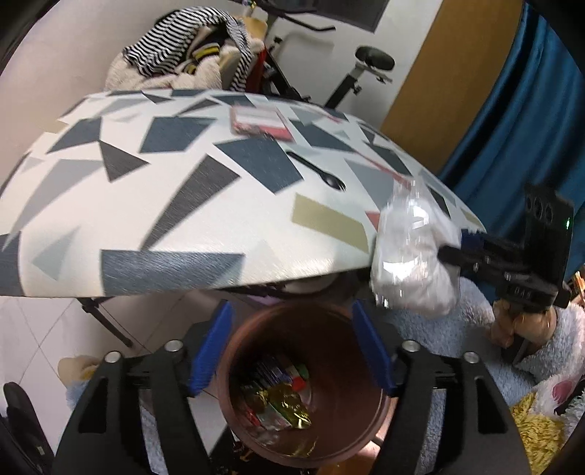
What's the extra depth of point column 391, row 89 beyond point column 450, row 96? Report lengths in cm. 48.4 centimetres
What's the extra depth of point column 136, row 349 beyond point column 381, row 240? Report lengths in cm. 26.8 centimetres
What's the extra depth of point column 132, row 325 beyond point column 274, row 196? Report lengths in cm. 26.4 centimetres
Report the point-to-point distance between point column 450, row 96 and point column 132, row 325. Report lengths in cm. 127.7 centimetres
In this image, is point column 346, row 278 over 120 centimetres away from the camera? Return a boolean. false
